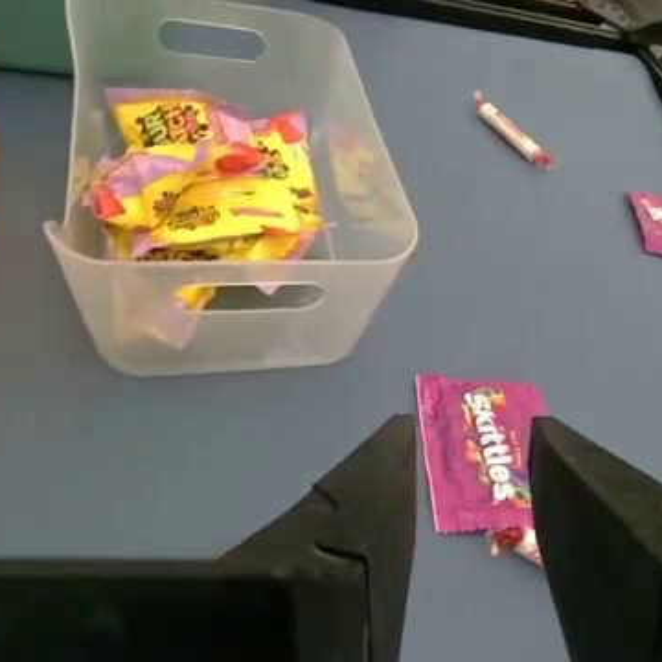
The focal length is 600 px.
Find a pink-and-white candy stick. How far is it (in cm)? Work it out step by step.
Position in the image: (497, 120)
Edge pixels: (475, 100), (551, 168)
Span in the image = √((551 - 475)² + (168 - 100)²) = 102 px
Actual span ≈ 8.7 cm
Distance = focal length · actual span / span in the image = 600 · 8.7 / 102 = 51.2 cm
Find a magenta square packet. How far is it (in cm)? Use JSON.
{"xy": [477, 412], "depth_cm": 30.7}
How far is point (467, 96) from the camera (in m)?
0.507
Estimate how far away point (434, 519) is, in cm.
26.6
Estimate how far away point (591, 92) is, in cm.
57.9
